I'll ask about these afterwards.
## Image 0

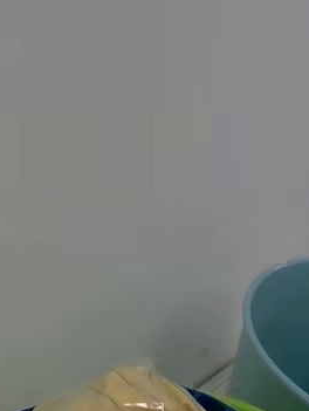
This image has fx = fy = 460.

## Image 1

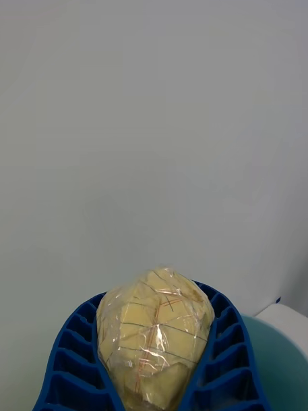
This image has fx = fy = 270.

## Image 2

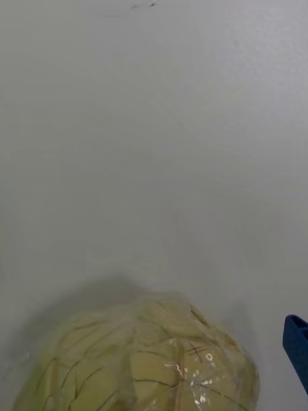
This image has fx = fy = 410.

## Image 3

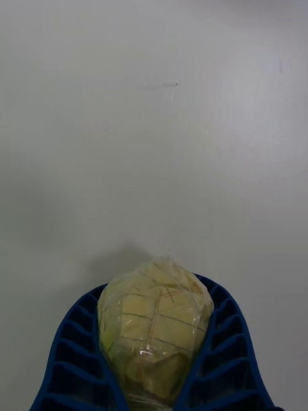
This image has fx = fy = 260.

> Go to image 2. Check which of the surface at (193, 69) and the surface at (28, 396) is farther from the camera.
the surface at (193, 69)
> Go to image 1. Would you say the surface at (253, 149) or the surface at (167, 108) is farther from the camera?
the surface at (253, 149)
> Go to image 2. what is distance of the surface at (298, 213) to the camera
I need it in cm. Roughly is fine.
approximately 17cm
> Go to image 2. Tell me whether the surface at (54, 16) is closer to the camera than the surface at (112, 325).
no
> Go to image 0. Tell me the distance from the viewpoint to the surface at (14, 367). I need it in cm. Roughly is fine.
approximately 30cm
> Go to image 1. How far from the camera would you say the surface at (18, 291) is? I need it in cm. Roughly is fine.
approximately 29cm
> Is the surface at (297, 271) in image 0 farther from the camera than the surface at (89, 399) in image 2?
yes
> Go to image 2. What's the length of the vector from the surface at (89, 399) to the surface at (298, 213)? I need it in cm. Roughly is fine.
approximately 12cm
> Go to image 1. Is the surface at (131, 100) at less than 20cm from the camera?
no
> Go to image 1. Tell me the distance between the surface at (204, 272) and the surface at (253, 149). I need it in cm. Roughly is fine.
approximately 26cm
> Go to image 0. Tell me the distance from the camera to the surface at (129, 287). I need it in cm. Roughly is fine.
approximately 36cm
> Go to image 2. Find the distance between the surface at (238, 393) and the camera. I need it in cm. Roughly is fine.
approximately 10cm
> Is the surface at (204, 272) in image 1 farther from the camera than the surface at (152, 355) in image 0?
yes
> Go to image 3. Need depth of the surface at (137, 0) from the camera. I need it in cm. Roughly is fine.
approximately 20cm
